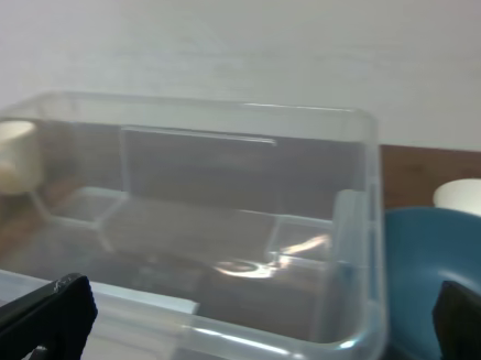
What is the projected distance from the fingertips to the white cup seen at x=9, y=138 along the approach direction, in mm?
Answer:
294
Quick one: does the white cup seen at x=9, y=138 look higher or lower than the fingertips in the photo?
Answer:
higher
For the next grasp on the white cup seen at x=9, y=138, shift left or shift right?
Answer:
left
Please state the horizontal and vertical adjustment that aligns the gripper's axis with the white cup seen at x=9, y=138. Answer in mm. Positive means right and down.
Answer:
(-273, 50)
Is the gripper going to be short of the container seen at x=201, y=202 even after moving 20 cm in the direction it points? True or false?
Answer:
true
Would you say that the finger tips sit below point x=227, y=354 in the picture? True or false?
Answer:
false
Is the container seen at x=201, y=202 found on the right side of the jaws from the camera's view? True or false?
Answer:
false
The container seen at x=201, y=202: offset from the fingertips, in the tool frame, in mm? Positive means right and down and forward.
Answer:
(-71, 138, 312)
